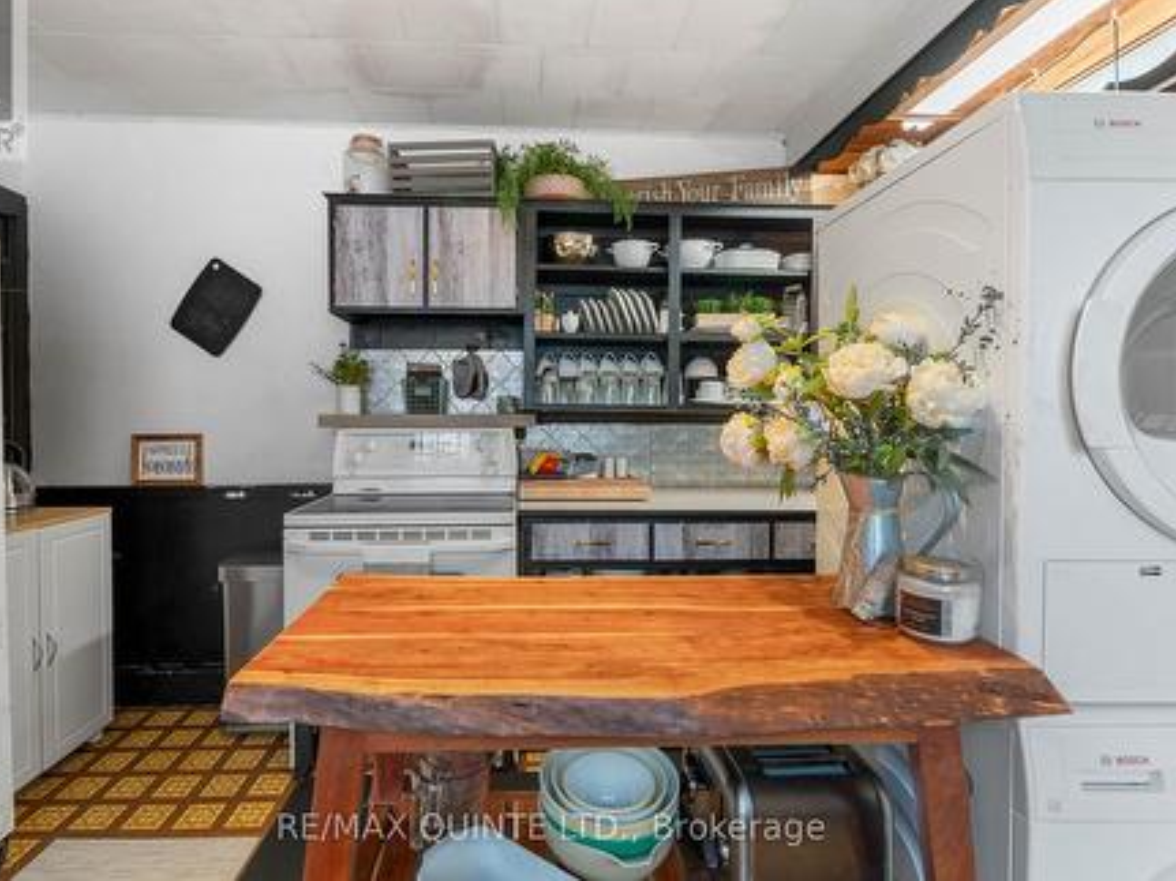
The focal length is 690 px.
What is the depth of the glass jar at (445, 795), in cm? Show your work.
Edge pixels: (426, 753), (426, 847)
True span ≈ 15.7 cm
Span in pixels = 847 − 753 = 94 px
Depth = focal length × true span / span in pixels = 690 × 15.7 / 94 = 115.2 cm
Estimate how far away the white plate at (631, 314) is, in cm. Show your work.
Edge pixels: (631, 288), (631, 335)
True span ≈ 21.5 cm
Span in pixels = 335 − 288 = 47 px
Depth = focal length × true span / span in pixels = 690 × 21.5 / 47 = 315.6 cm
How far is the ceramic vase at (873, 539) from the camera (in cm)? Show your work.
Edge pixels: (871, 478), (868, 621)
True span ≈ 23.5 cm
Span in pixels = √((871 − 868)² + (621 − 478)²) = 143 px
Depth = focal length × true span / span in pixels = 690 × 23.5 / 143 = 113.4 cm
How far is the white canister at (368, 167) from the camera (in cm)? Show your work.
Edge pixels: (365, 132), (365, 194)
True span ≈ 26.6 cm
Span in pixels = 194 − 132 = 62 px
Depth = focal length × true span / span in pixels = 690 × 26.6 / 62 = 296.0 cm
